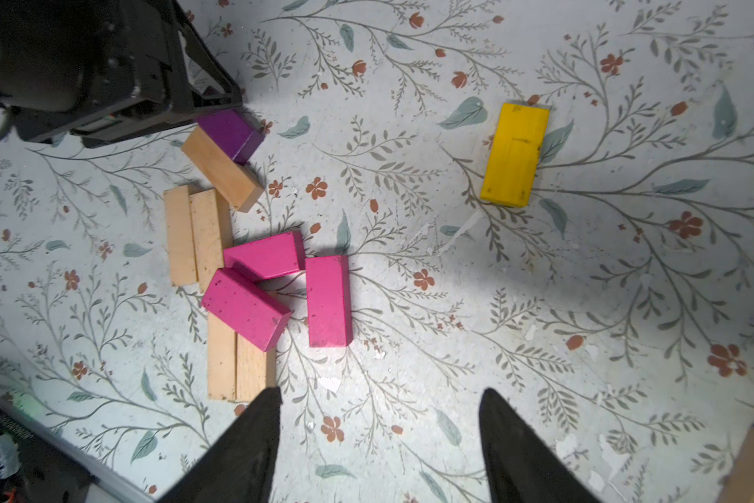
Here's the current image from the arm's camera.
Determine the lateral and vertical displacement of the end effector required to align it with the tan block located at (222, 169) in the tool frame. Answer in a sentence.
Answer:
The offset is 12.8 cm to the left and 2.9 cm up.
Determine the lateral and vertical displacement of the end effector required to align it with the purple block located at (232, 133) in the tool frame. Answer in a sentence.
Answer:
The offset is 12.1 cm to the left and 5.3 cm up.
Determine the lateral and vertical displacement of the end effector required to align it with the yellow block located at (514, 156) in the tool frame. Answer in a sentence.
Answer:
The offset is 8.4 cm to the right and 4.7 cm up.
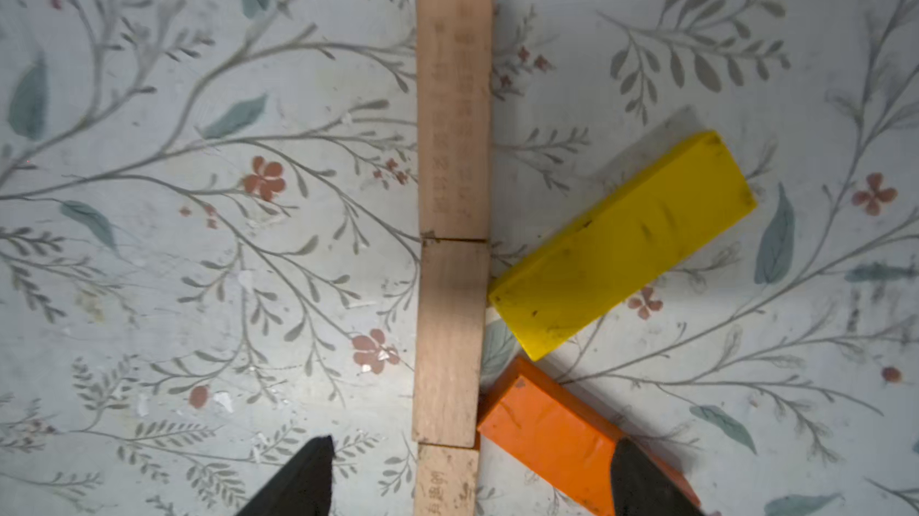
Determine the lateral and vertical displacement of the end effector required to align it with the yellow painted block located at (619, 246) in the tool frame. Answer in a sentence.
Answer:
The offset is 4.9 cm to the right and 3.3 cm up.
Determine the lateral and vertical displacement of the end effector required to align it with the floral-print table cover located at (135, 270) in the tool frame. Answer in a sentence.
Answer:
The offset is 13.8 cm to the left and 1.4 cm up.
